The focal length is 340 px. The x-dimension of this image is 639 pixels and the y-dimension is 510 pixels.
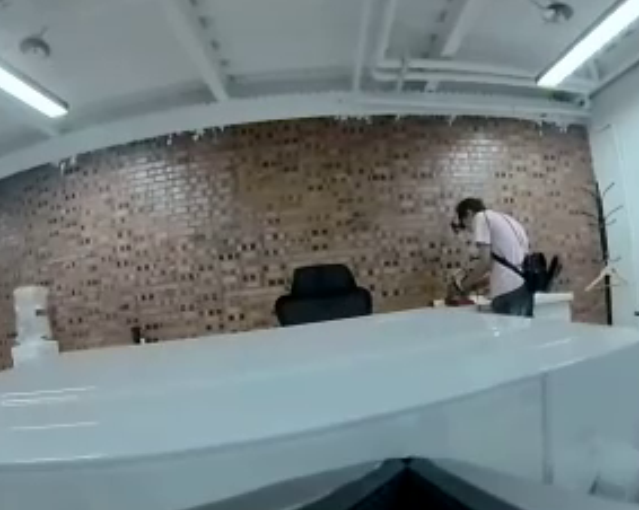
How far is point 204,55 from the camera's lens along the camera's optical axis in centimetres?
243.3

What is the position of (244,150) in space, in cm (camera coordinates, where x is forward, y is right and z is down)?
(295.8, -64.5, -88.7)

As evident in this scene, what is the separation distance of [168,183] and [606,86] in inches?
160.81

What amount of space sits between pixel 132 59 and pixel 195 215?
1.372 metres

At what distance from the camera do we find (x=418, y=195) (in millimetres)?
2819

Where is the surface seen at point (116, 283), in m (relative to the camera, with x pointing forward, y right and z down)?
(2.908, -1.770, 0.206)

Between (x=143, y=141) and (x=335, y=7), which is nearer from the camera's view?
(x=335, y=7)

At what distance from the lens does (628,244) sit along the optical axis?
2.270m

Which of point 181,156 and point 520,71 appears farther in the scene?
point 181,156

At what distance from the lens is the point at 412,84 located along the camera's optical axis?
2876 millimetres

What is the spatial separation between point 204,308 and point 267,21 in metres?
2.230

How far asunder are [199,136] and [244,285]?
1355 millimetres

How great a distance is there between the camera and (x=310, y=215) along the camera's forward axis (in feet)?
9.374

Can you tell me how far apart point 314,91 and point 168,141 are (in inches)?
53.02

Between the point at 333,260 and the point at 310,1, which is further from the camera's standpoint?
the point at 333,260

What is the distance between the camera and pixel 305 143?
2.932m

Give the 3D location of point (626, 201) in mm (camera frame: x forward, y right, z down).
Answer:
(2278, 2696, -582)

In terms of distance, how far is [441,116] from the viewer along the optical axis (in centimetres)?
289.5

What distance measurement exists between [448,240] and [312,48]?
195.4cm

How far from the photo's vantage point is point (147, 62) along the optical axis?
8.650 ft

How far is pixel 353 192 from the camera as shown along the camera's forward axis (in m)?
2.855
